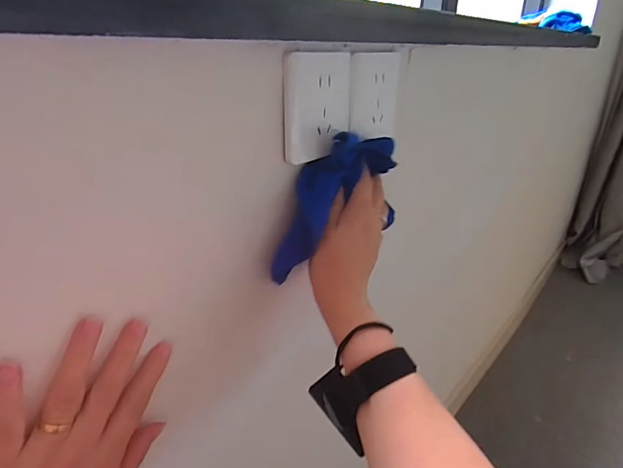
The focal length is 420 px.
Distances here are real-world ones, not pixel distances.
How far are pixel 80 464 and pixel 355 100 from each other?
350 mm

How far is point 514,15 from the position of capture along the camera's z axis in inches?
45.31

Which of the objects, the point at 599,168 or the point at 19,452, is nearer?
the point at 19,452

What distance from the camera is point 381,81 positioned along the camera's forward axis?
41.1 cm

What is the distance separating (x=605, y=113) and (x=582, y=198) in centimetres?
33.6

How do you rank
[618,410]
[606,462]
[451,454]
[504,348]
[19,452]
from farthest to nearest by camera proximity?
[504,348] > [618,410] > [606,462] > [451,454] > [19,452]

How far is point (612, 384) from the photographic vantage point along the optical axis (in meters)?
1.127

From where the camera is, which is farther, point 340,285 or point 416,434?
point 340,285

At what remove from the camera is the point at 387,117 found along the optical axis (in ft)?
1.433

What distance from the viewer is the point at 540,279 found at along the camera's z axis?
5.180 feet

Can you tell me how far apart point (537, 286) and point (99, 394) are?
1619 millimetres

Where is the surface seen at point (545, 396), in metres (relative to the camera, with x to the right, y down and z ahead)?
(0.607, 0.420, 1.084)

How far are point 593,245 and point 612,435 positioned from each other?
3.123ft

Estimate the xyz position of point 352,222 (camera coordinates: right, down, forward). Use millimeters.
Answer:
(34, -10, 347)

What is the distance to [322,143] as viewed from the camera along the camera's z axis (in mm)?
363

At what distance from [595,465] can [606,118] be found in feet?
4.112

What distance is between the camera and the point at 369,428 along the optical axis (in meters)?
0.298

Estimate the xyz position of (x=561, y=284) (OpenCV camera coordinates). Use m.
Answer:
(0.955, 0.192, 1.599)

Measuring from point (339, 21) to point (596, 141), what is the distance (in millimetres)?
1715

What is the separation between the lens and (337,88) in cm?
36.7

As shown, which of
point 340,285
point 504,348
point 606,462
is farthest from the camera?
point 504,348

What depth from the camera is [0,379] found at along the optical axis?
219mm
